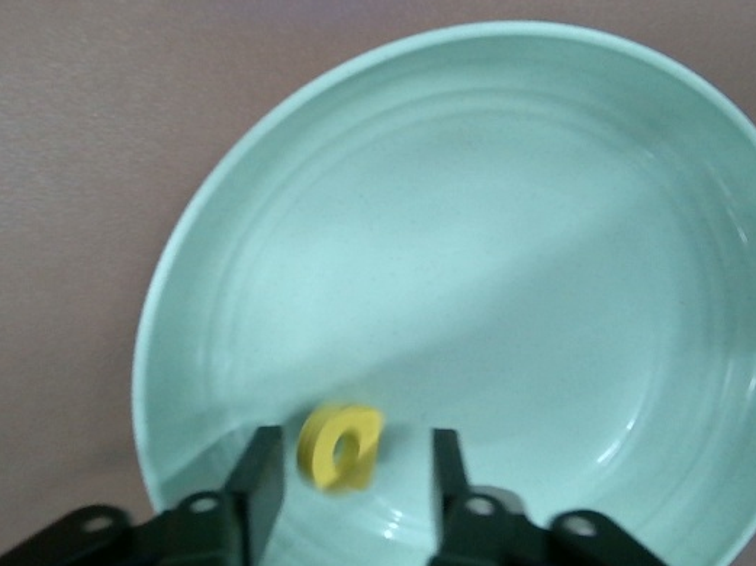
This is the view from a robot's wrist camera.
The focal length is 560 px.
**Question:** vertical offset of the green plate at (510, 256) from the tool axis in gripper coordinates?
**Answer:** Up: 2.3 inches.

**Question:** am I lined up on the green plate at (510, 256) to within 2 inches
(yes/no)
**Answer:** No.

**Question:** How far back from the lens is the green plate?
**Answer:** 6.7 inches.

